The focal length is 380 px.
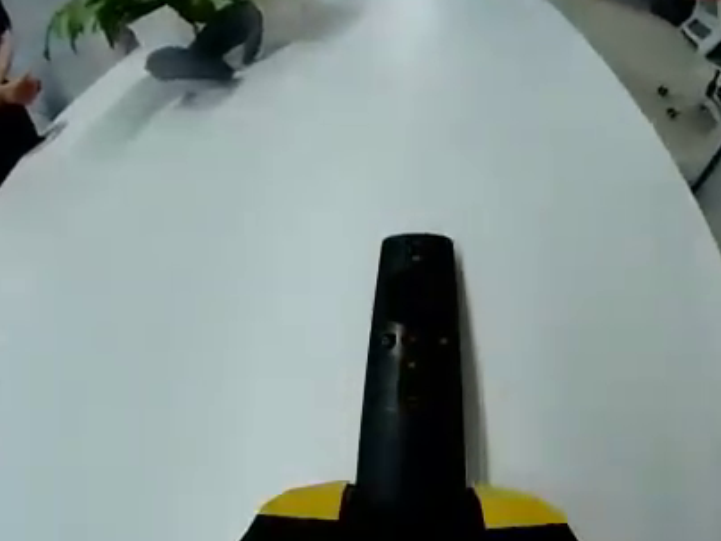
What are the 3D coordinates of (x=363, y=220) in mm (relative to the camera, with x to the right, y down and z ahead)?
(1, -30, 227)

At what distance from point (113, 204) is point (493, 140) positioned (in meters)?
0.345

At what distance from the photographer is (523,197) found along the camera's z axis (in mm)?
217

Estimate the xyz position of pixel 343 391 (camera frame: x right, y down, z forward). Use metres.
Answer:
(-0.009, 0.056, 0.168)

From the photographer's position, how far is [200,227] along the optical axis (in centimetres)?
25.5

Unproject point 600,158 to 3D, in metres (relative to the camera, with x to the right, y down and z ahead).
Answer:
(0.173, -0.087, 0.229)

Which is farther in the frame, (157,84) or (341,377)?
(157,84)

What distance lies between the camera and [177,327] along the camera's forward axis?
0.208 m

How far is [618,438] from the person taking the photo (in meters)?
0.127

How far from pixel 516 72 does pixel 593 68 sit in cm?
10.3

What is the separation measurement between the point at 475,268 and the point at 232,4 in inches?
18.93

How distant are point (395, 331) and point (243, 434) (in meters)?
0.094

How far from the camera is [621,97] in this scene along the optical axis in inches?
10.92

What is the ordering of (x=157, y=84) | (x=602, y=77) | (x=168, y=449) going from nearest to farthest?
(x=168, y=449) → (x=602, y=77) → (x=157, y=84)

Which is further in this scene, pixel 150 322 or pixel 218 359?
pixel 150 322

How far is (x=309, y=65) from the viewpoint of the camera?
0.392 m

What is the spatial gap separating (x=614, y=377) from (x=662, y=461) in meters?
0.050

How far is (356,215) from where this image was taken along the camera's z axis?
0.756ft

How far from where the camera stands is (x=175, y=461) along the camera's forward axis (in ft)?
0.527

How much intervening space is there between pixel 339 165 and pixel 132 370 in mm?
195

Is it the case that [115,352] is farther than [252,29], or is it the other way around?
[252,29]

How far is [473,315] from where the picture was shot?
0.178 m

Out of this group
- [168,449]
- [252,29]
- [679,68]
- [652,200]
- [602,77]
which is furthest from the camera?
[679,68]
